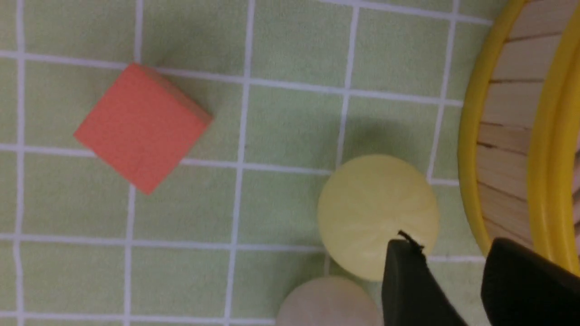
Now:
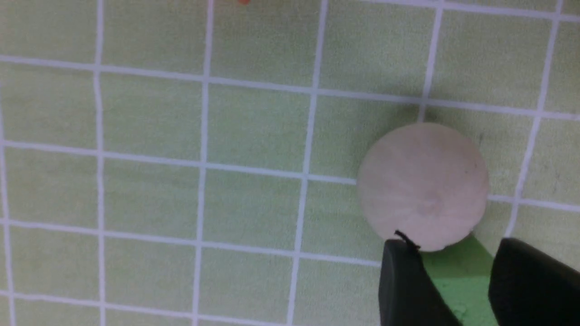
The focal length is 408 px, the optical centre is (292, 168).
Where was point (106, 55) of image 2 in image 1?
[27, 224]
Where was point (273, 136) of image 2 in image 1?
[196, 288]
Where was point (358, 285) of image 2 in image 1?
out of view
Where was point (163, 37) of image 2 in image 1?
[86, 206]
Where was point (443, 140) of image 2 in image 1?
[344, 297]
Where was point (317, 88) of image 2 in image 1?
[236, 244]
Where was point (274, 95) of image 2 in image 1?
[196, 252]
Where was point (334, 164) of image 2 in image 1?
[253, 308]
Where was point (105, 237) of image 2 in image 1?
out of view
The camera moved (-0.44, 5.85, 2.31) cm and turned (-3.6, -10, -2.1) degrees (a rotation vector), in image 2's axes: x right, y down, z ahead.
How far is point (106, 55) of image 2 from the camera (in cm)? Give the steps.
In image 1: (27, 224)
Lens distortion: small
With the camera's turn undone = (27, 224) rotated by (3.6, 10, 2.1) degrees = (119, 187)
Parallax in y = 187 - 55 = 132 px
Pixels from centre = 187 - 168 = 19 px
Depth = (focal length * move down - pixels from centre * move ahead) / parallax = (408 * 5.85 - 19 * 2.31) / 132 = (2386.8 - 43.89) / 132 = 2342.91 / 132 = 17.7 cm
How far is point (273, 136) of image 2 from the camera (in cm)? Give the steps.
In image 1: (196, 288)
Lens distortion: small
With the camera's turn undone = (196, 288) rotated by (3.6, 10, 2.1) degrees = (266, 256)
Parallax in y = 256 - 136 = 120 px
Pixels from centre = 256 - 168 = 88 px
Depth = (focal length * move down - pixels from centre * move ahead) / parallax = (408 * 5.85 - 88 * 2.31) / 120 = (2386.8 - 203.28) / 120 = 2183.52 / 120 = 18.2 cm
